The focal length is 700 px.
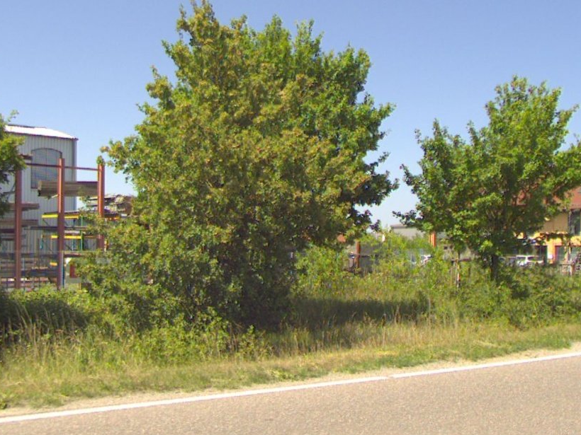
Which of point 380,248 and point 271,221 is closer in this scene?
point 271,221

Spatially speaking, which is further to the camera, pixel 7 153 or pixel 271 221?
pixel 7 153

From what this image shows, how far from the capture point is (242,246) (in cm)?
1227

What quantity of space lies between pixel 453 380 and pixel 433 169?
43.3 feet

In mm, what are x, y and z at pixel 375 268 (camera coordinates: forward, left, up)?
(30448, -3522, -2115)

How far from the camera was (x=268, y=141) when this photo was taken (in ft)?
40.0

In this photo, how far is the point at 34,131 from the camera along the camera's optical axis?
40.5 metres

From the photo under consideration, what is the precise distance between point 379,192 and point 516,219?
3.67 metres

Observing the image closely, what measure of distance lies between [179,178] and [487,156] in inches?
418

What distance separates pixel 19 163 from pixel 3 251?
7.60 meters

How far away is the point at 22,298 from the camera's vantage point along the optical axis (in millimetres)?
15661

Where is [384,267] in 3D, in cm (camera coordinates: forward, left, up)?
(3053, -392, -205)

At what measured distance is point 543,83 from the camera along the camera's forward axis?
67.8ft

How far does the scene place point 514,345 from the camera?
10323 mm

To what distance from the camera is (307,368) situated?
7.87 m

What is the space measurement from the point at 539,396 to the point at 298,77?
320 inches

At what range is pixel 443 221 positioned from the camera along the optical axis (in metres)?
21.2

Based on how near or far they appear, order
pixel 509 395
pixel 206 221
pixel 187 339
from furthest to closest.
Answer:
1. pixel 206 221
2. pixel 187 339
3. pixel 509 395

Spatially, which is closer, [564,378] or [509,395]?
[509,395]

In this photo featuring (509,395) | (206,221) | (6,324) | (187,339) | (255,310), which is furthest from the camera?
(6,324)

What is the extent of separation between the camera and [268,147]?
12.0 metres

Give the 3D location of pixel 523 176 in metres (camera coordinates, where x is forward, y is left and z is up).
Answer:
(18.74, -5.84, 0.99)

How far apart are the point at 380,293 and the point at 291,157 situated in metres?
14.1
